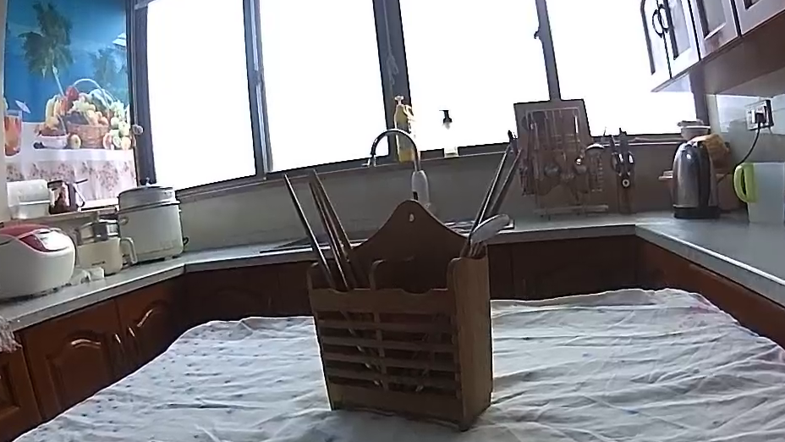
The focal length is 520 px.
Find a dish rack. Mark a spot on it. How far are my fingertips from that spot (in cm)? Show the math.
Where the fingertips would meet: pixel (405, 436), depth ≈ 12.9 cm
Dish rack: pixel (403, 342), depth ≈ 42.1 cm
Ahead = object depth − fingertip depth = 42.1 − 12.9 = 29.2 cm
Right of the fingertips ≈ 0.1 cm
Down from the fingertips ≈ 0.3 cm
Total distance = √(ahead² + right² + down²) = √(29.2² + 0.1² + 0.3²) = 29.2 cm
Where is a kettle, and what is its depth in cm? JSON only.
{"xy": [694, 178], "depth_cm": 131.1}
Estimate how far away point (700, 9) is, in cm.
117.2
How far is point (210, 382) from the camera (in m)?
0.58
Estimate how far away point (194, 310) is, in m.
1.65
